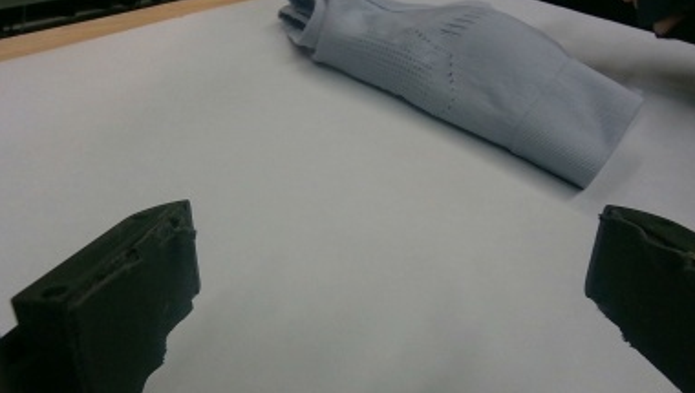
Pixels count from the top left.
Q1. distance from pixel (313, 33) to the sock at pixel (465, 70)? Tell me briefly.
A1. Estimated: 0.14 metres.

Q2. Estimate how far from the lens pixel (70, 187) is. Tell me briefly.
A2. The depth is 0.22 metres.

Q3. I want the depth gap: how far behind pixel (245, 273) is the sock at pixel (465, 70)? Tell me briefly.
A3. 0.09 metres more distance.

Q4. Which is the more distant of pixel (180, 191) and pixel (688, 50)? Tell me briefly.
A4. Pixel (688, 50), it's more distant.

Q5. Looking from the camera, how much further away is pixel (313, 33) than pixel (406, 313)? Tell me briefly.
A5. About 0.16 metres further away.

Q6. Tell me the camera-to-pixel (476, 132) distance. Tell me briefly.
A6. About 0.28 metres.

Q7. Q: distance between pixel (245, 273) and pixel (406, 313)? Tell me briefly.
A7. ~0.08 metres

